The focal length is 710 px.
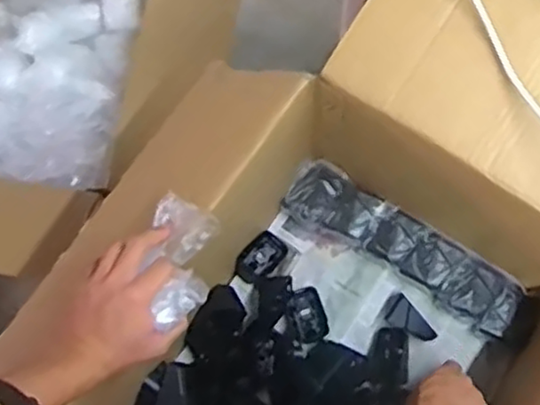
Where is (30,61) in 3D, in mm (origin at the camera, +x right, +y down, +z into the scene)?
(-402, -237, 1209)

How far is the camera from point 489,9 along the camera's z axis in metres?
0.710

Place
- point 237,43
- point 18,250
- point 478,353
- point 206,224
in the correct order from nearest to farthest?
point 206,224, point 478,353, point 18,250, point 237,43

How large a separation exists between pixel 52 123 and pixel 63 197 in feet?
0.476

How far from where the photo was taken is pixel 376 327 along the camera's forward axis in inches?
36.09

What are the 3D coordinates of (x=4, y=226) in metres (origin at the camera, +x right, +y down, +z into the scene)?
(-0.381, 0.034, 1.035)

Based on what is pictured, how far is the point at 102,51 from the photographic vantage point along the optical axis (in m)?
1.314

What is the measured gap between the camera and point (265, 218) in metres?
0.919

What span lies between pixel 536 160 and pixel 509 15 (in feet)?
0.489

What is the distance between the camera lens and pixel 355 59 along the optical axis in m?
0.723

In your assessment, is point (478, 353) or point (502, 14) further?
point (478, 353)

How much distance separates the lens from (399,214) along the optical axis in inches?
36.68

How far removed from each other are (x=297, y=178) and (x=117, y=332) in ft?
1.305

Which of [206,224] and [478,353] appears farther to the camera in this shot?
[478,353]

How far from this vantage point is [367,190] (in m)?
0.908

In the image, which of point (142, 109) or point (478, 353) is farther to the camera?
point (142, 109)

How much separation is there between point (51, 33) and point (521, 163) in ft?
2.931

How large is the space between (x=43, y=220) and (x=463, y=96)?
0.629 meters

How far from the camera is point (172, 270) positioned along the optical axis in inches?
25.00

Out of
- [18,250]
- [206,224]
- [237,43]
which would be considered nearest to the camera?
[206,224]

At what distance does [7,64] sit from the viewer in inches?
47.20

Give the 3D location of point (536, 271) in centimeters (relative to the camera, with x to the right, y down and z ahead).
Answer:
(31.5, 8.1, 83.0)

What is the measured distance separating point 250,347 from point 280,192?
0.197 m
